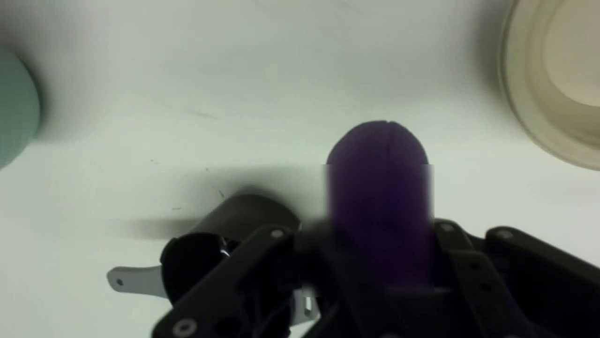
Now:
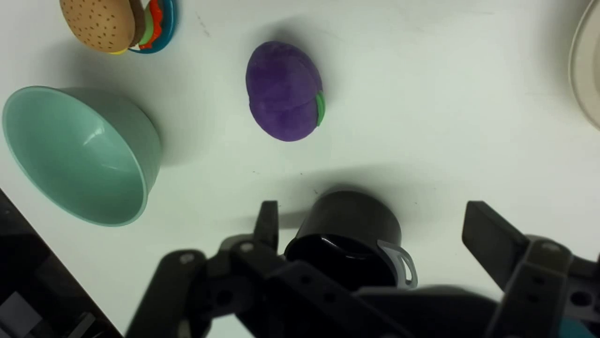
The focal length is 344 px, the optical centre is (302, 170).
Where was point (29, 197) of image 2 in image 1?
out of view
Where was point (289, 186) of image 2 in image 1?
[192, 183]
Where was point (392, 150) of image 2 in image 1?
[311, 150]
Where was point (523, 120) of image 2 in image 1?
[455, 130]
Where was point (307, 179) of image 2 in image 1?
[213, 177]
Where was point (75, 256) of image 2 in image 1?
out of view
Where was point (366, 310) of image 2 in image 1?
on the gripper
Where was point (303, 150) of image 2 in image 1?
[211, 139]
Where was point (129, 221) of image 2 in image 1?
out of view
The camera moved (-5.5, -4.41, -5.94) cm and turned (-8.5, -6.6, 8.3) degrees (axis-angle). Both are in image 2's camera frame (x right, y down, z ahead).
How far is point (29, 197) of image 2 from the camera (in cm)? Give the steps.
Same point in image 1: out of view, so can't triangulate
Depth by eye ≈ 57.0 cm
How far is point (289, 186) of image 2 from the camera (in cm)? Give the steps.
Same point in image 1: (192, 183)
Lens distortion: small
Without the rotation = (192, 183) rotated by (8.5, 6.6, -8.3) degrees = (233, 145)
Parallax in x = 233 - 289 = -56 px
Pixels from centre = 233 - 302 = -69 px
Depth = (focal length · move right - pixels from centre · move ahead) / parallax = (344 · (-5.5) - (-69) · (-5.94)) / (-56) = (-1892 - 409.86) / (-56) = -2301.86 / (-56) = 41.1 cm
